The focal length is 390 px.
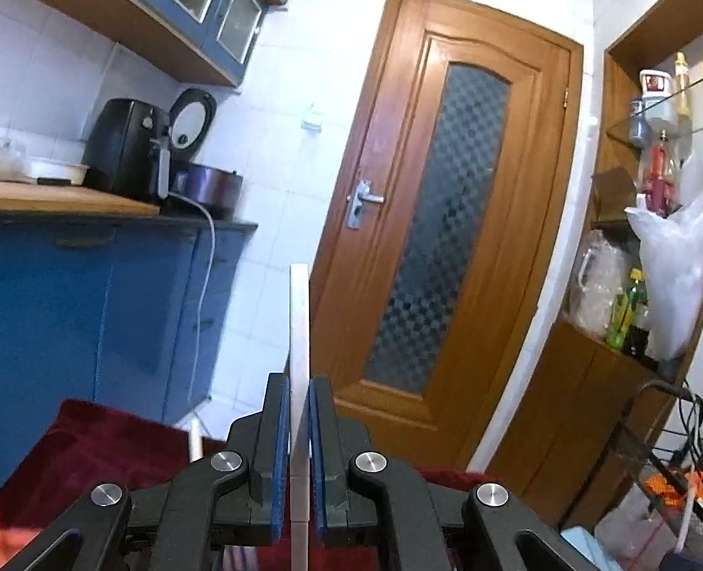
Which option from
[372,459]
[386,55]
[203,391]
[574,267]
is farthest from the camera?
[203,391]

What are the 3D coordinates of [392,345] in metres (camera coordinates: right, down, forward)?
(0.157, 0.228, 1.460)

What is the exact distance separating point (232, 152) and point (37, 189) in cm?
94.7

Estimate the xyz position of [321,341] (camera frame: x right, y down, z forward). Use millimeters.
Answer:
(-111, 213, 1466)

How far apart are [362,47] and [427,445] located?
1.616 m

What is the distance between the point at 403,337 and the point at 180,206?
91.2cm

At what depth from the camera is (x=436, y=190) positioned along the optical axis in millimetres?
1370

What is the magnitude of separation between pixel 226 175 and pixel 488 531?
1329 millimetres

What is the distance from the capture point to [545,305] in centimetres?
138.1

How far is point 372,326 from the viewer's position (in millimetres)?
1448

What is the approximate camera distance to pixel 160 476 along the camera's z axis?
32.0 centimetres

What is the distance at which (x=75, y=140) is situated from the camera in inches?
37.84

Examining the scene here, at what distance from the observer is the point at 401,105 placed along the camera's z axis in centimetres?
133.2

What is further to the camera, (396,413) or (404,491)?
(396,413)

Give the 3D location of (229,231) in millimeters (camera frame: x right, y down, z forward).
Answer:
(-422, -187, 1296)

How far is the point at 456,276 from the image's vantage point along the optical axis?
1.408 m

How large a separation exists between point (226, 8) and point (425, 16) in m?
0.771

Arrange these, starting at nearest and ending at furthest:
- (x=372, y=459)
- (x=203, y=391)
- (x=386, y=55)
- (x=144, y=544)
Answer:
1. (x=144, y=544)
2. (x=372, y=459)
3. (x=386, y=55)
4. (x=203, y=391)

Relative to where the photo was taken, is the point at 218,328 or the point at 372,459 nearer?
the point at 372,459

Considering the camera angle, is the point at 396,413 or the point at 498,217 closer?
the point at 498,217

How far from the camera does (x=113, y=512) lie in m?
0.056

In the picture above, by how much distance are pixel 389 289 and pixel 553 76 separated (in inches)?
44.07

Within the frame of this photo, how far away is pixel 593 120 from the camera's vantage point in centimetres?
123.9
